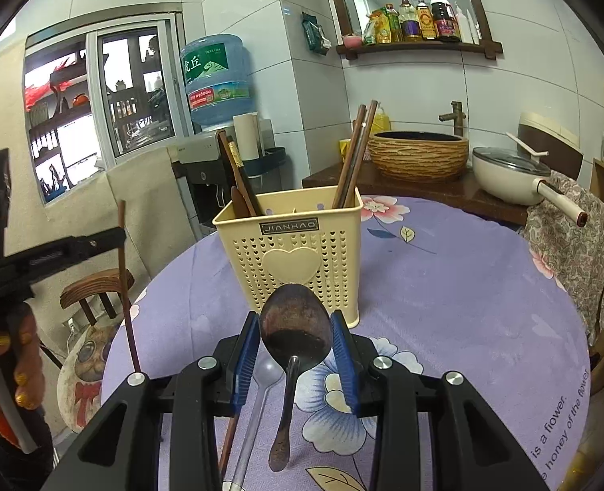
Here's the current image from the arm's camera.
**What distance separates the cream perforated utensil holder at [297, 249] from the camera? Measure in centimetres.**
23.0 cm

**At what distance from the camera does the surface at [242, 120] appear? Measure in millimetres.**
734 mm

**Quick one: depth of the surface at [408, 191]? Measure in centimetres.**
68.0 cm

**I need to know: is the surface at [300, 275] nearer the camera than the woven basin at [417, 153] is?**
yep

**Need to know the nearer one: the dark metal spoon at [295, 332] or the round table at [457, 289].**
the dark metal spoon

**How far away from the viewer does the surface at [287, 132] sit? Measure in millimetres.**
918 mm

